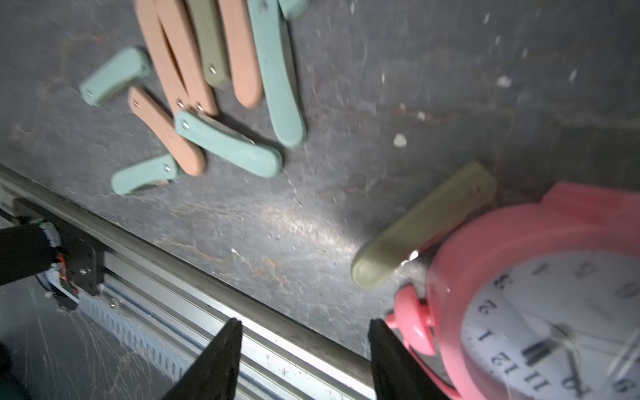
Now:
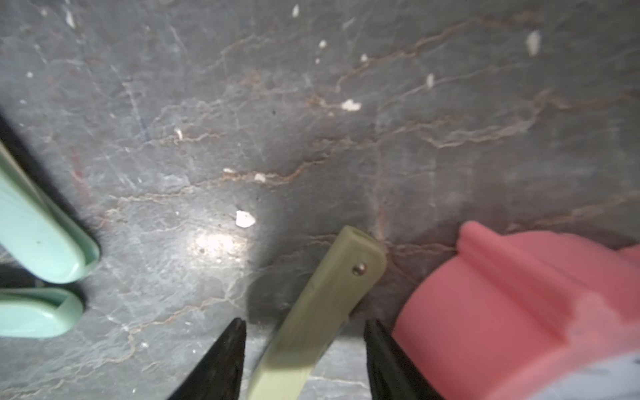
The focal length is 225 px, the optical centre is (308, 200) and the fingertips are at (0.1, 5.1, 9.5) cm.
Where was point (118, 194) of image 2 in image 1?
[332, 106]
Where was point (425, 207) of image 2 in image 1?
[538, 166]
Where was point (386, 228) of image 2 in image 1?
[500, 173]
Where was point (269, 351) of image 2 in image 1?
[371, 245]
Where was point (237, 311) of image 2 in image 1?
[367, 202]
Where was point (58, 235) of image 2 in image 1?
[297, 118]
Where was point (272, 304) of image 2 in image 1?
[394, 206]
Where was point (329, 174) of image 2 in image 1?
[471, 125]
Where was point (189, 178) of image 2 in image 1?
[377, 106]
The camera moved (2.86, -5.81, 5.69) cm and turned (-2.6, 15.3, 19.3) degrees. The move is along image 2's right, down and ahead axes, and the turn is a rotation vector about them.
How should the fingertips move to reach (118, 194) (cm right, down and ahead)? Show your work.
In image 1: (332, 106)
Lens distortion: small
With the camera's turn undone = (332, 106) rotated by (2.6, -15.3, -19.3) degrees = (236, 99)
Disparity in x = 236 − 118 = 118 px
Pixels from centre = 236 − 308 = -72 px
Depth = (focal length × move right − pixels from centre × move ahead) / disparity = (225 × 2.86 − (-72) × 5.69) / 118 = (643.5 − (-409.68)) / 118 = 1053.18 / 118 = 8.9 cm
Right of the camera = (x − centre x) × depth / focal length = (118 − 308) × 8.9 / 225 = -7.5 cm
Down from the camera = (y − centre y) × depth / focal length = (194 − 200) × 8.9 / 225 = -0.2 cm
From the fingertips = (right, down, depth) − fingertips = (-7.5, -0.2, 8.9) − (0.1, 5.1, 9.5) = (-7.6, -5.3, -0.6) cm
Between the fingers? no
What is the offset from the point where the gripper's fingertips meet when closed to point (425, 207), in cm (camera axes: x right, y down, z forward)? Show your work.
In image 1: (538, 166)
Lens distortion: small
With the camera's turn undone = (538, 166) rotated by (2.6, -15.3, -19.3) degrees = (423, 110)
Disparity in y = 110 − 207 = -97 px
Pixels from centre = 110 − 200 = -90 px
Depth = (focal length × move down − pixels from centre × move ahead) / disparity = (225 × (-5.81) − (-90) × 5.69) / (-97) = (-1307.25 − (-512.1)) / (-97) = -795.15 / (-97) = 8.2 cm
Right of the camera = (x − centre x) × depth / focal length = (425 − 308) × 8.2 / 225 = 4.3 cm
Down from the camera = (y − centre y) × depth / focal length = (207 − 200) × 8.2 / 225 = 0.3 cm
From the fingertips = (right, down, depth) − fingertips = (4.3, 0.3, 8.2) − (0.1, 5.1, 9.5) = (4.2, -4.8, -1.3) cm
Between the fingers? no
